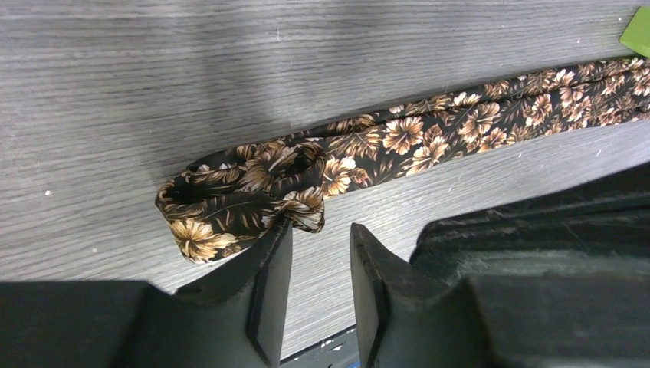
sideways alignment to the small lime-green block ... 232 millimetres right.
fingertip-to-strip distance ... 36 millimetres.
